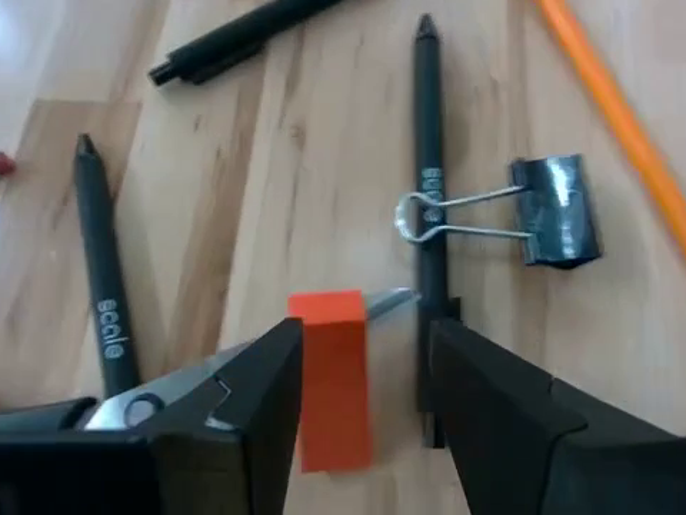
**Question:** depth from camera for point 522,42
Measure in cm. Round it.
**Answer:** 17 centimeters

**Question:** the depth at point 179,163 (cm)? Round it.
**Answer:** 16 centimeters

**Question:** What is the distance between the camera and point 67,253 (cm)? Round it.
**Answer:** 15 centimeters

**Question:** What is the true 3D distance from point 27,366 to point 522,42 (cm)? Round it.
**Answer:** 20 centimeters

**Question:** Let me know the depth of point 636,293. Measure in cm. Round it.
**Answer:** 14 centimeters

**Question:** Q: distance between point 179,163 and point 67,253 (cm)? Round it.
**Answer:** 5 centimeters

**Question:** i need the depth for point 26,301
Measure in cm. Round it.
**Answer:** 15 centimeters

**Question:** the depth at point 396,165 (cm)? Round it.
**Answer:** 16 centimeters

